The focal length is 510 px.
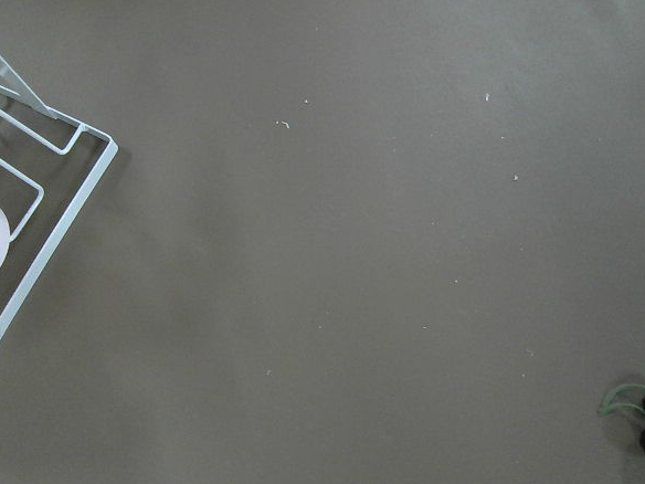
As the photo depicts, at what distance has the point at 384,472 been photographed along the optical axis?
33.8cm

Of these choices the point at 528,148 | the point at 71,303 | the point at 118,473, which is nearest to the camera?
the point at 118,473

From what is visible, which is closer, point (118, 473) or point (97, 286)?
point (118, 473)

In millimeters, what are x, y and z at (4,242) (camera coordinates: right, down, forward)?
(-175, 0, 280)

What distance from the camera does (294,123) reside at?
1.306 ft

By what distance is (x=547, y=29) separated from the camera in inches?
17.20

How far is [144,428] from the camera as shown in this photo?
1.098 ft

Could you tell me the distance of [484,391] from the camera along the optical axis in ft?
1.168

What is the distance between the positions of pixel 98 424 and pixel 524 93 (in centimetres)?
40.1

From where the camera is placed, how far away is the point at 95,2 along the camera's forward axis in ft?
1.357

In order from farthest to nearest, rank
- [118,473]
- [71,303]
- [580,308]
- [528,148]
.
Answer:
[528,148] → [580,308] → [71,303] → [118,473]

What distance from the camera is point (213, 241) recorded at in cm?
37.0

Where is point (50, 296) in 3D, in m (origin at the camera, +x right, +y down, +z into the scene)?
(-0.188, 0.038, 0.352)

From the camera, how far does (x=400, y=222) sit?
0.383 meters

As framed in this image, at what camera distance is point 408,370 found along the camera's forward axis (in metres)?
0.356

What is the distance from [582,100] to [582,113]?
12 mm

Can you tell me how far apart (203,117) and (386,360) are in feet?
0.744

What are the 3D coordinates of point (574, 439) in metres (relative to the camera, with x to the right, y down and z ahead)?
(0.172, 0.134, 0.353)

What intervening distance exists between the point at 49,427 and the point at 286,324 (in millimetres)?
167

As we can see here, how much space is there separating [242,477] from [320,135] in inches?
9.78

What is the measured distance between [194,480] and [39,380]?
4.81 inches

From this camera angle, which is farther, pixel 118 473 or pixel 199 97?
pixel 199 97

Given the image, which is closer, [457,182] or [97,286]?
[97,286]
